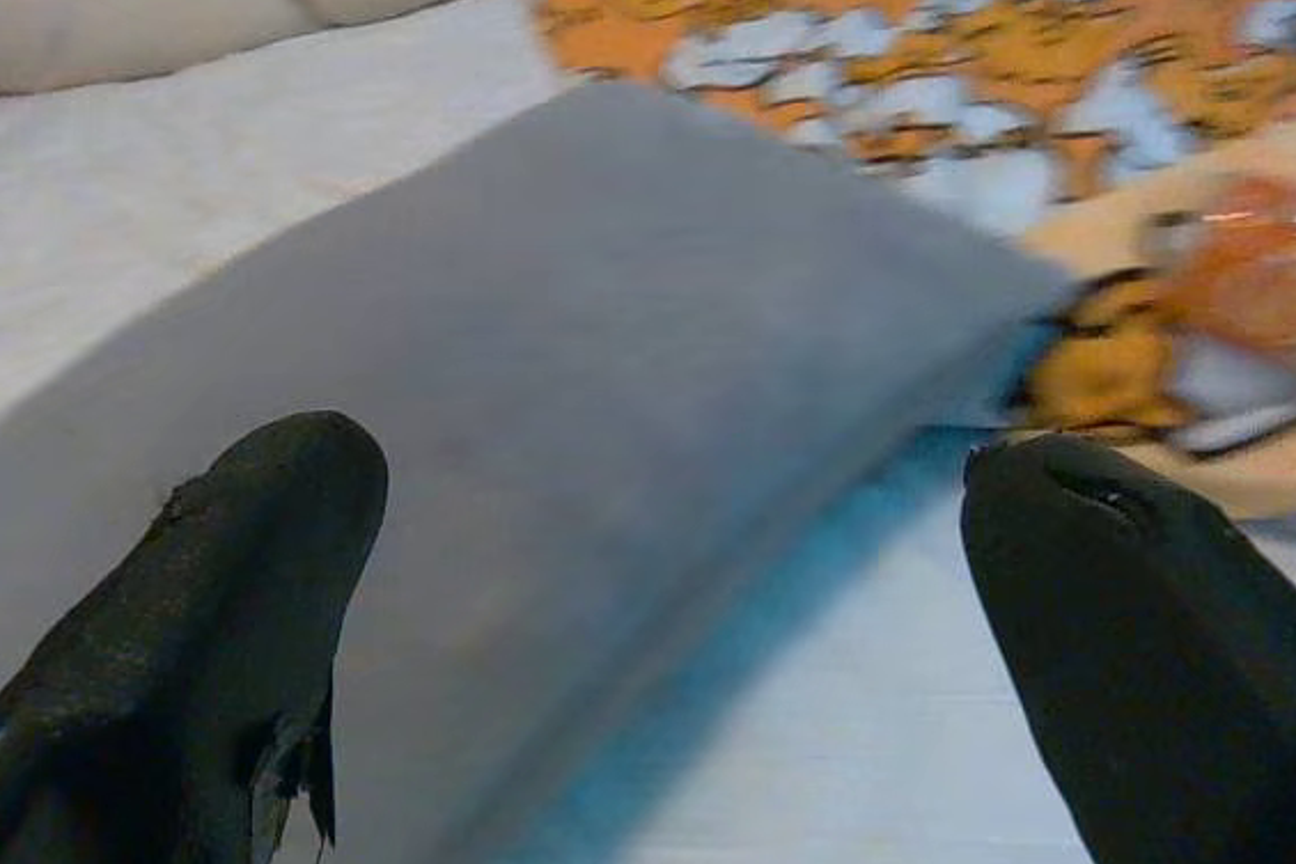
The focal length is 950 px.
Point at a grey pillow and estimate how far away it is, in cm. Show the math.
Position in the image: (634, 328)
Edge pixels: (211, 278), (629, 697)
Size in pixels = √((629 − 211)² + (697 − 278)²) = 592 px
Physical size ≈ 19.0 cm
Depth = focal length × physical size ÷ size in pixels = 950 × 19.0 ÷ 592 = 30.5 cm
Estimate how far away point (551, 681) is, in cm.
23.5
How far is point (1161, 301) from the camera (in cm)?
34.3
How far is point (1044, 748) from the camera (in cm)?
8.5
